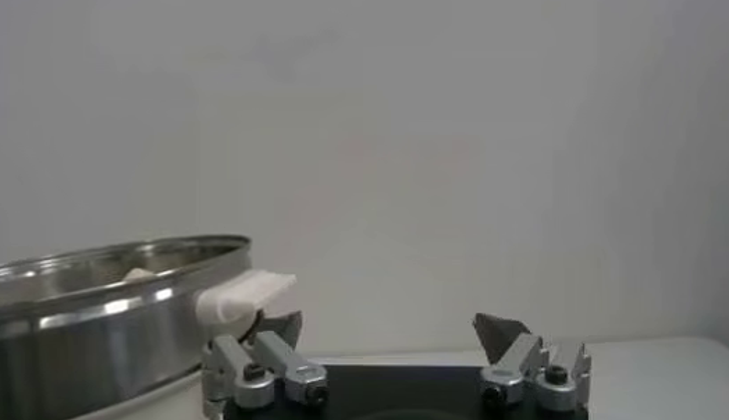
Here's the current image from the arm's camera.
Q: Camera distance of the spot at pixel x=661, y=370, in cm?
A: 54.3
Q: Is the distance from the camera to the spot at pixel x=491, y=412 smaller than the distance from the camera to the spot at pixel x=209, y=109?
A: Yep.
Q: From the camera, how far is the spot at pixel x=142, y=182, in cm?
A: 71.0
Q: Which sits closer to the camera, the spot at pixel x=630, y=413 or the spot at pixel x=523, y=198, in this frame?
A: spot at pixel x=630, y=413
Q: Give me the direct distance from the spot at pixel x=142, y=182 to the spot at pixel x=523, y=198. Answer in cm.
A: 57.0
